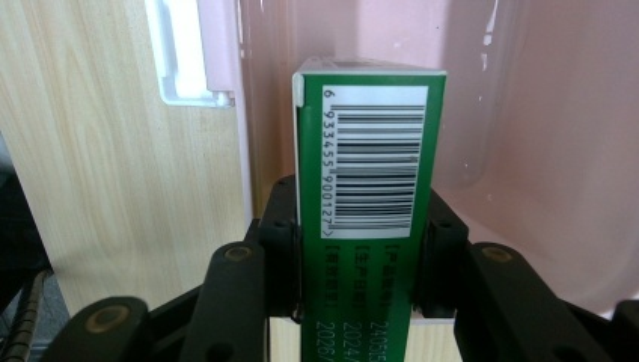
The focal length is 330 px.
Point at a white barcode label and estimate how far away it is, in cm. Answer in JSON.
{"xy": [374, 116], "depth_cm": 6.8}
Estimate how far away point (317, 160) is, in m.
0.071
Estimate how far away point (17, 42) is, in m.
0.213
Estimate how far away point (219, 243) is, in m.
0.269
